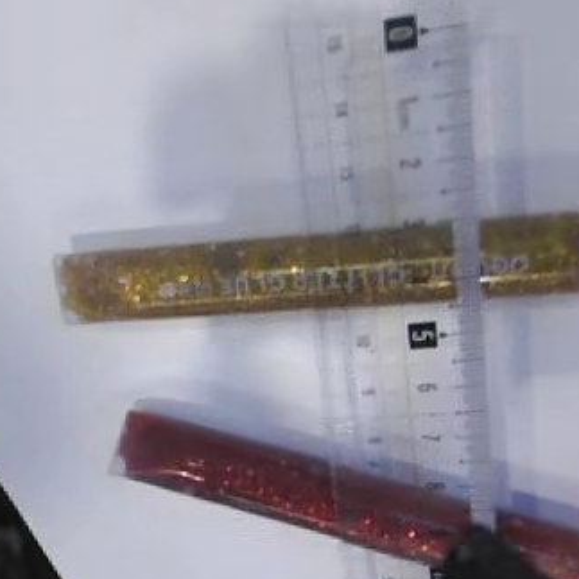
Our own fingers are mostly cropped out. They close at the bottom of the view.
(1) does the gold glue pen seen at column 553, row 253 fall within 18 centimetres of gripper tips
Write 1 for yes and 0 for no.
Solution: 1
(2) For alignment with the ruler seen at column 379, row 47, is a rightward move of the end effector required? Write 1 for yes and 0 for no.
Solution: 1
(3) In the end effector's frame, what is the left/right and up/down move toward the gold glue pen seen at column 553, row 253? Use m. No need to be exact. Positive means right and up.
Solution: 0.06, 0.03
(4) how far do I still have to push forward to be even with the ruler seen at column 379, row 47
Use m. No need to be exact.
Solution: 0.05
